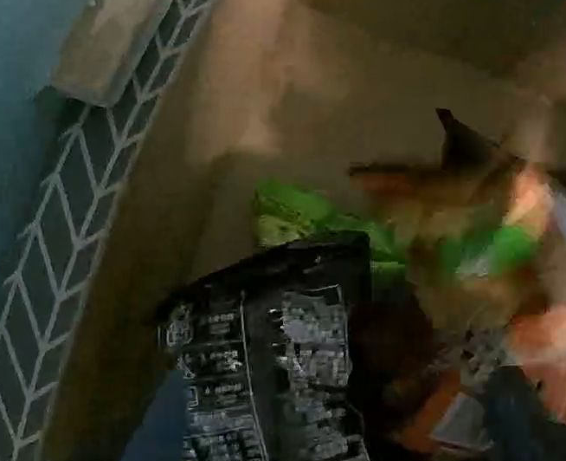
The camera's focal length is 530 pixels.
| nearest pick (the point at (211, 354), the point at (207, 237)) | point at (211, 354) |
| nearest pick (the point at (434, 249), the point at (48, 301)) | point at (434, 249) |
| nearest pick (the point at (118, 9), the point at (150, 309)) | point at (150, 309) |
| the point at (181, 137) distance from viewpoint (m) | 0.19 |
